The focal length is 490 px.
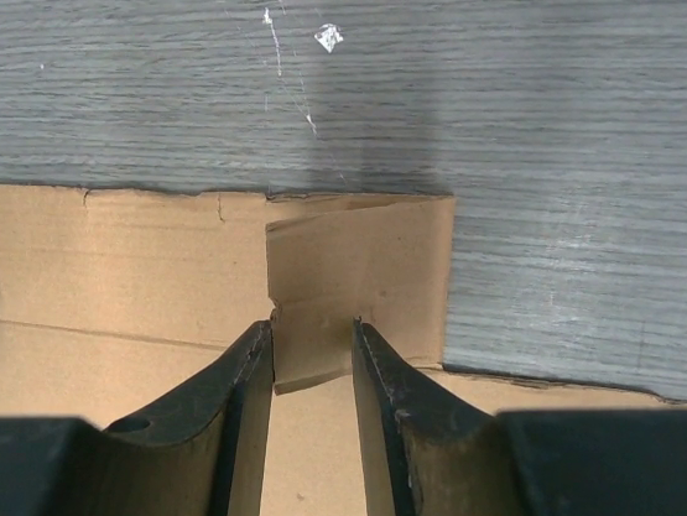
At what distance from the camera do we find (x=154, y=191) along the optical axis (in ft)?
0.546

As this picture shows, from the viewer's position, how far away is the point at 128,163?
165mm

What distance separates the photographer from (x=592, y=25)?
12.9 centimetres

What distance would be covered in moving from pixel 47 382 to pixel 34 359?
1.2 centimetres

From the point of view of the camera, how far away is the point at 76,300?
18.7 centimetres

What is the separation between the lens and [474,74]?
137 millimetres

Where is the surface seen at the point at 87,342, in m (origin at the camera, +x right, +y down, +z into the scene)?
(-0.105, 0.035, 0.192)

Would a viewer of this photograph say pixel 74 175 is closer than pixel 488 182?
No

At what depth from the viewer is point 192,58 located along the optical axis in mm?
150

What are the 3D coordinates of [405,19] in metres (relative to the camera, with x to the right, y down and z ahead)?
(0.017, -0.066, 0.136)

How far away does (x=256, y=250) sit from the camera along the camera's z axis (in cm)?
16.5

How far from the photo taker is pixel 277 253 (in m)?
0.134

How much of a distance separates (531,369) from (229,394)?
11.1cm

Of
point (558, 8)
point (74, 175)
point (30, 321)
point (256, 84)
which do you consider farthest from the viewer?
point (30, 321)

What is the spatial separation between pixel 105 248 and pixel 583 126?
0.534 feet

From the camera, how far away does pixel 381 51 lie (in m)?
0.140

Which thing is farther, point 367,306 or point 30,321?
point 30,321

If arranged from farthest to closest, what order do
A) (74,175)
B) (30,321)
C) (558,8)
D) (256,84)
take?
(30,321) → (74,175) → (256,84) → (558,8)

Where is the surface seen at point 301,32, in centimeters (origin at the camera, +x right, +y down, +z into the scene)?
(-1.2, -6.6, 14.2)

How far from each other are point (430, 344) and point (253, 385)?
80mm

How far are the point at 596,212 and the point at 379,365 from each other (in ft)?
0.273

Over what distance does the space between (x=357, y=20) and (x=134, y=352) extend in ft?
0.478
